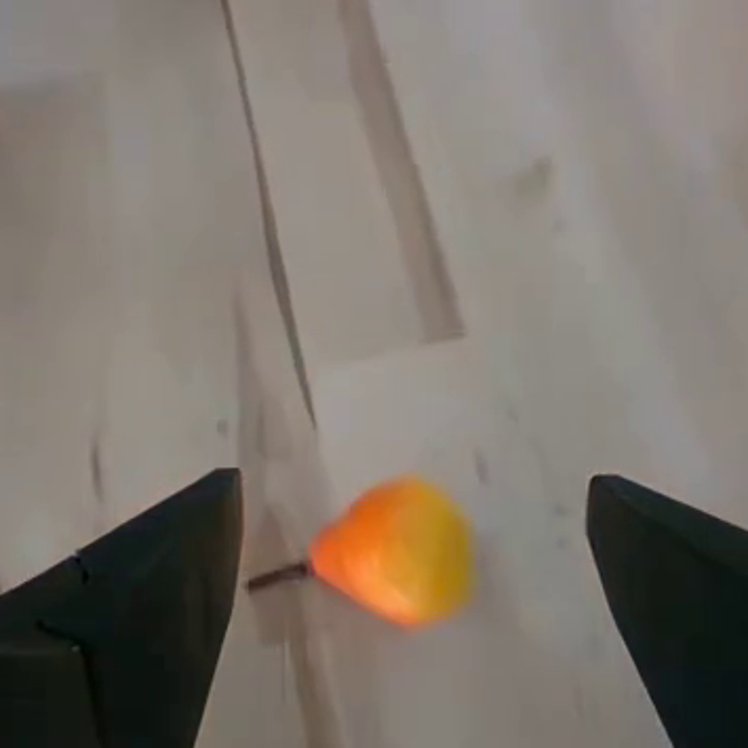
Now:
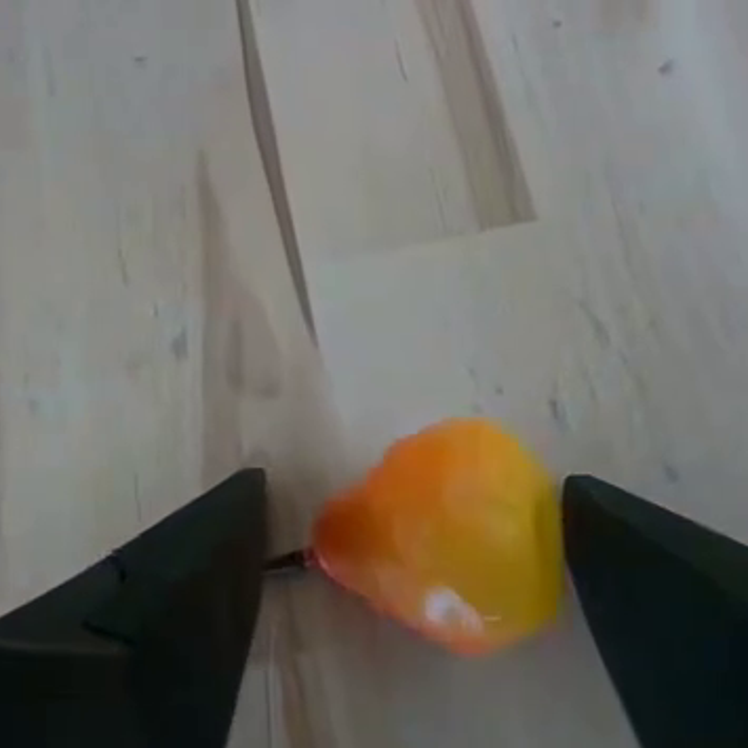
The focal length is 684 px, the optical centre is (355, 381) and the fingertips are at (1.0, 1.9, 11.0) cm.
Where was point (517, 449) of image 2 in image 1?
[444, 498]
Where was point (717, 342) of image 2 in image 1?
[592, 426]
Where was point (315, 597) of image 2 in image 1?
[315, 596]
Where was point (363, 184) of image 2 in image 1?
[347, 309]
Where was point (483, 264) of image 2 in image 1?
[430, 368]
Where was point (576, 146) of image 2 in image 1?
[495, 282]
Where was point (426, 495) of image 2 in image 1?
[377, 524]
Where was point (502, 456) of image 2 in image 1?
[434, 501]
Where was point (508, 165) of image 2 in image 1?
[447, 295]
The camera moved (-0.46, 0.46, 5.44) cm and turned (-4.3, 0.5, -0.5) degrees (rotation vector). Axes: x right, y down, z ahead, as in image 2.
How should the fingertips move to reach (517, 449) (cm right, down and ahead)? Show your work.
Same point in image 1: (444, 498)
Lens distortion: small
Without the rotation = (444, 498) rotated by (4.3, -0.5, 0.5) degrees = (436, 446)
Shift in x = 436 - 517 = -81 px
Pixels from centre = 436 - 355 = 81 px
Depth = (focal length * move right - pixels from centre * move ahead) / shift = (684 * (-0.46) - 81 * 5.44) / (-81) = (-314.64 - 440.64) / (-81) = -755.28 / (-81) = 9.3 cm
Right of the camera = (x - centre x) * depth / focal length = (517 - 355) * 9.3 / 684 = 2.2 cm
Down from the camera = (y - centre y) * depth / focal length = (449 - 381) * 9.3 / 684 = 0.9 cm
Offset = (right, down, depth) - fingertips = (2.2, 0.9, 9.3) - (1.0, 1.9, 11.0) = (1.2, -1.0, -1.7) cm
Between the fingers? maybe
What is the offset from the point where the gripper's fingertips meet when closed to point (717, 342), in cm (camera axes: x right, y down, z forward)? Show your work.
Same point in image 1: (592, 426)
Lens distortion: small
Without the rotation = (592, 426) rotated by (4.3, -0.5, 0.5) degrees = (585, 377)
Shift in x = 585 - 717 = -132 px
Pixels from centre = 585 - 355 = 230 px
Depth = (focal length * move right - pixels from centre * move ahead) / shift = (684 * (-0.46) - 230 * 5.44) / (-132) = (-314.64 - 1251.2) / (-132) = -1565.84 / (-132) = 11.9 cm
Right of the camera = (x - centre x) * depth / focal length = (717 - 355) * 11.9 / 684 = 6.3 cm
Down from the camera = (y - centre y) * depth / focal length = (342 - 381) * 11.9 / 684 = -0.7 cm
Offset = (right, down, depth) - fingertips = (6.3, -0.7, 11.9) - (1.0, 1.9, 11.0) = (5.3, -2.6, 0.9) cm
Between the fingers? no
